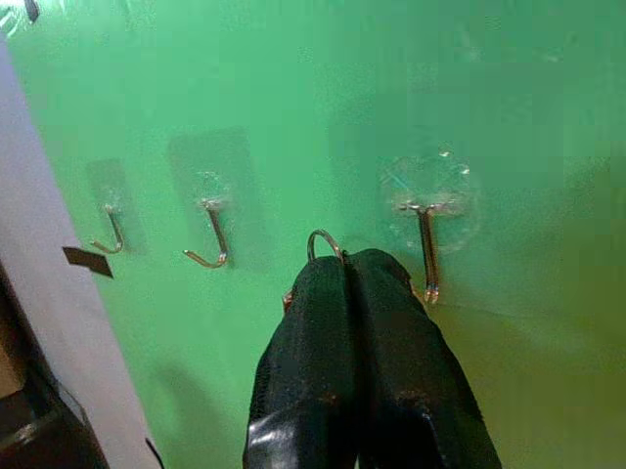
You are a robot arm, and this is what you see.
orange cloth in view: N.
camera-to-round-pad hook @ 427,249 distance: 3.8 inches.
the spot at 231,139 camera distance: 5.3 inches.
